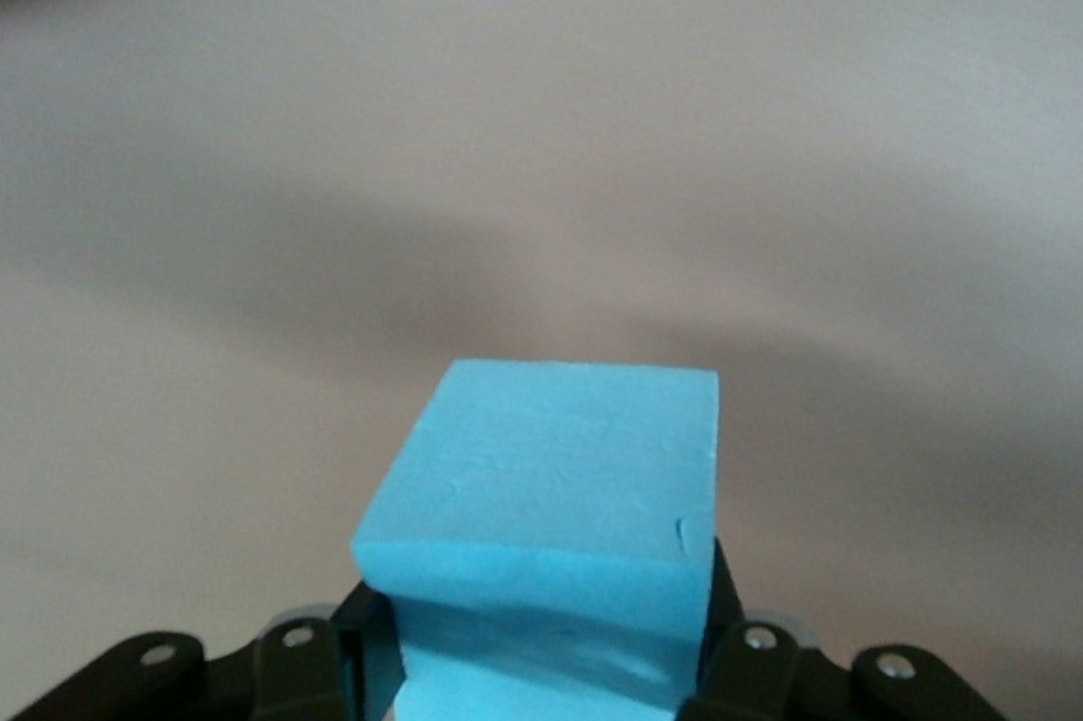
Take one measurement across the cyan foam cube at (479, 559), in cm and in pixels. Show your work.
True size ≈ 6.0 cm
Edge pixels: (355, 556), (709, 565)
Size in pixels = √((709 - 355)² + (565 - 556)²) = 354 px
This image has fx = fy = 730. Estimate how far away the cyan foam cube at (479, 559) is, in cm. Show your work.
Distance from the camera = focal length × true size / size in pixels = 730 × 6.0 / 354 = 12.4 cm
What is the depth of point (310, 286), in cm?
29.0
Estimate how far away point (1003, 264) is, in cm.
27.7
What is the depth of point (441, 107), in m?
0.26
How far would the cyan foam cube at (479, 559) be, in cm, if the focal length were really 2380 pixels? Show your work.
Distance from the camera = focal length × true size / size in pixels = 2380 × 6.0 / 354 = 40.3 cm
